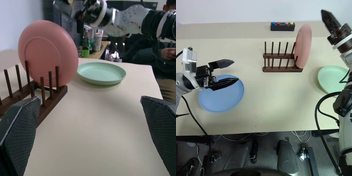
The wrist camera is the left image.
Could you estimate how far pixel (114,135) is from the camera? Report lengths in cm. ~29.9cm
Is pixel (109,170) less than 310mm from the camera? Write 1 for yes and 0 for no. 1
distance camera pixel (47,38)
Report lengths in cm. ~33.5cm
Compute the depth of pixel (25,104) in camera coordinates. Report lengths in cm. ~7.7cm
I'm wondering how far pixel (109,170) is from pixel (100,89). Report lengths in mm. ~268mm
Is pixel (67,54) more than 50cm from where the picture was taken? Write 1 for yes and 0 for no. 0
